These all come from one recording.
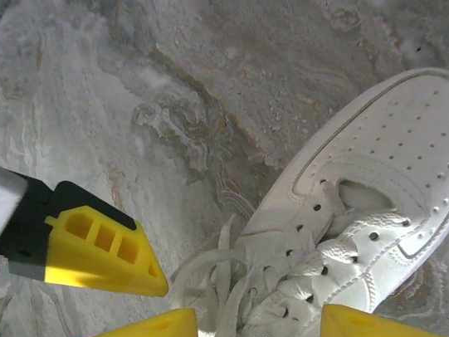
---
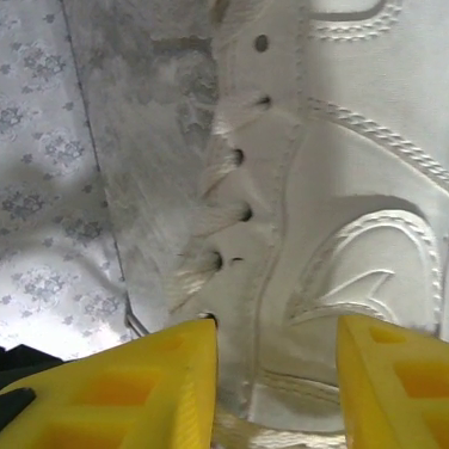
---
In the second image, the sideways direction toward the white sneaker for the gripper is right.
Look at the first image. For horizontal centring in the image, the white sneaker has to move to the left.
